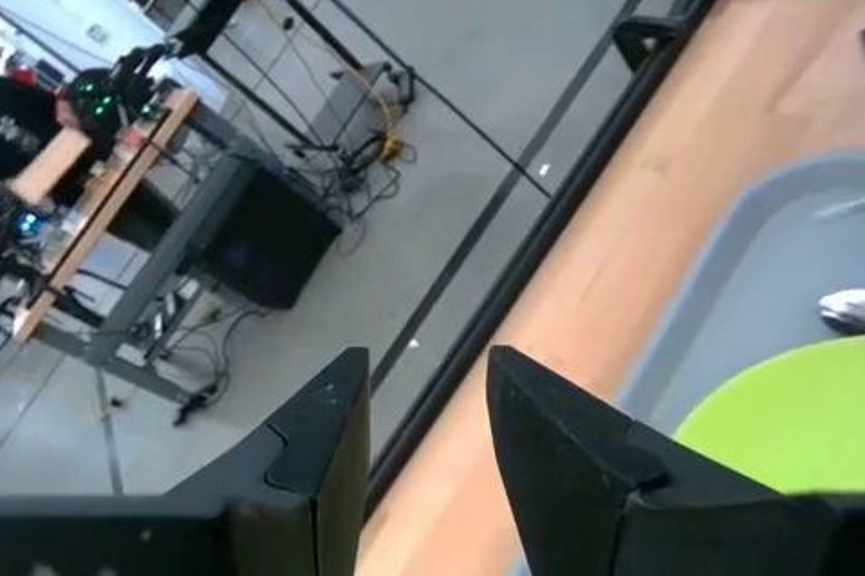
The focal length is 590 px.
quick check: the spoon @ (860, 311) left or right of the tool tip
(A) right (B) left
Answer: (A)
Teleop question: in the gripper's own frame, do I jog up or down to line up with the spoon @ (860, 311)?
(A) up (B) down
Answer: (B)
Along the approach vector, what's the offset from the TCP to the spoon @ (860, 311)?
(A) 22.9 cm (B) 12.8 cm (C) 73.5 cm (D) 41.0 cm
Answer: (A)
